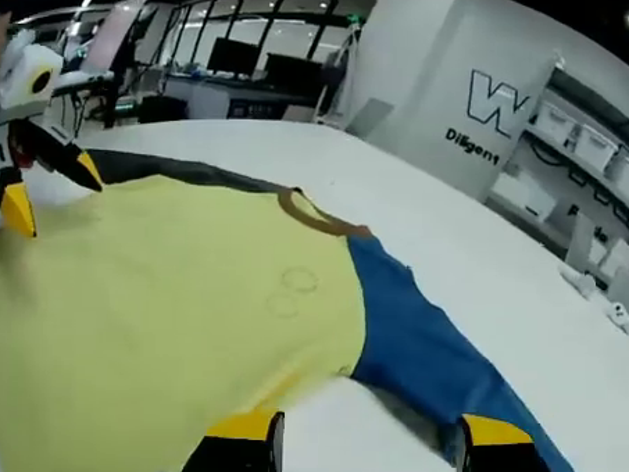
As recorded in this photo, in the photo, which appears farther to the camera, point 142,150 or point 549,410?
point 142,150

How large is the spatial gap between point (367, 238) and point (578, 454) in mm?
348

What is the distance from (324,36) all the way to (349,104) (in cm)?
162.6

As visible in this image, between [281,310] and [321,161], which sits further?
[321,161]

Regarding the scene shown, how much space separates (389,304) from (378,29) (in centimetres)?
279.6

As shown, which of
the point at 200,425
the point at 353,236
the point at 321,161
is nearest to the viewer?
the point at 200,425

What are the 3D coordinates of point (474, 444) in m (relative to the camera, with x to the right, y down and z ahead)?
(0.049, 0.064, 0.065)

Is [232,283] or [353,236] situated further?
[353,236]

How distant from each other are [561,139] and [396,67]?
4.777 ft

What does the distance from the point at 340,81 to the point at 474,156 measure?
1.336 metres

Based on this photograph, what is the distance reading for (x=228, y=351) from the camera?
0.570ft

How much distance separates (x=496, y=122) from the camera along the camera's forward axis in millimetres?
2043

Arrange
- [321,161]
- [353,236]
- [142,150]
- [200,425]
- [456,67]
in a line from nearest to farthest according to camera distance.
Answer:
[200,425], [353,236], [142,150], [321,161], [456,67]

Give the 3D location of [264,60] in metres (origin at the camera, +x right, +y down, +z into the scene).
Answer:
(-0.812, -2.613, 3.764)

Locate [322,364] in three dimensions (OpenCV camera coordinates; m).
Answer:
(0.004, 0.084, 0.181)

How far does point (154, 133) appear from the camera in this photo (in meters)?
0.549

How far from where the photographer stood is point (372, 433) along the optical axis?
0.481 feet

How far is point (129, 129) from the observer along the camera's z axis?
1.793ft

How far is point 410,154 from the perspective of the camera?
8.467 feet

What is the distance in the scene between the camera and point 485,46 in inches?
74.76

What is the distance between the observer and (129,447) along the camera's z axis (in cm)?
9.9

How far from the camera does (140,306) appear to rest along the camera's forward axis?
0.183m
